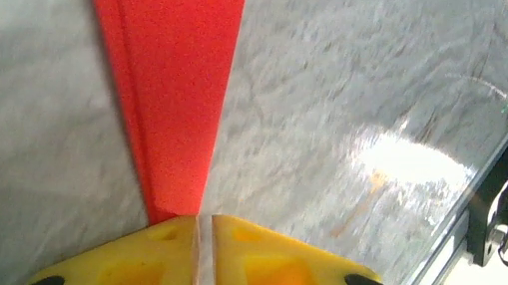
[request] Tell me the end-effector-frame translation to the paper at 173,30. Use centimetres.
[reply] left by 0.6 cm, up by 5.0 cm, forward by 0.3 cm
